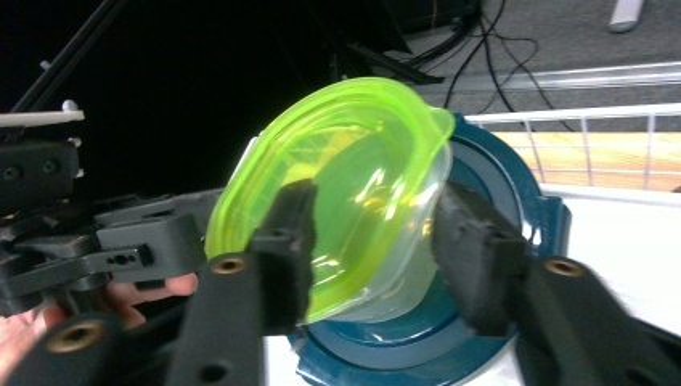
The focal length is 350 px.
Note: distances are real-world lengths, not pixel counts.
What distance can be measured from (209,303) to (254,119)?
1.360m

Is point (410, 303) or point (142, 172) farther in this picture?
point (142, 172)

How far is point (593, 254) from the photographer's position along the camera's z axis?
18.5cm

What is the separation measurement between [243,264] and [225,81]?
130.8 cm

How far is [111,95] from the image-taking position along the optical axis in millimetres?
970

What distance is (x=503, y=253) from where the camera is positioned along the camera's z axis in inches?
2.90

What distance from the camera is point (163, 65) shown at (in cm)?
107.4

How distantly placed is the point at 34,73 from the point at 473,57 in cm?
152.9

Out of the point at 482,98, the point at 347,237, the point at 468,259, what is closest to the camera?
the point at 468,259

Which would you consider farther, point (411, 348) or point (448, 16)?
point (448, 16)

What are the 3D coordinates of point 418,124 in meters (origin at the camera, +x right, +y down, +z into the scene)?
(0.027, -0.024, 0.121)

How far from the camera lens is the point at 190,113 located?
115.3 centimetres

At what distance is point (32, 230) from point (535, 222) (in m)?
0.232

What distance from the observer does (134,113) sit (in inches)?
40.10

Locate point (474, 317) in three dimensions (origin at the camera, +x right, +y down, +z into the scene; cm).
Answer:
(3.1, 2.9, 8.0)

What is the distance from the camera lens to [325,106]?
0.544 ft

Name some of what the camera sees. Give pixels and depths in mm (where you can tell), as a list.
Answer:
- green-lidded tub (338, 176): 152 mm
- wooden board (611, 161): 395 mm
- white wire grid (603, 137)

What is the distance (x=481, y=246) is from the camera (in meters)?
0.076
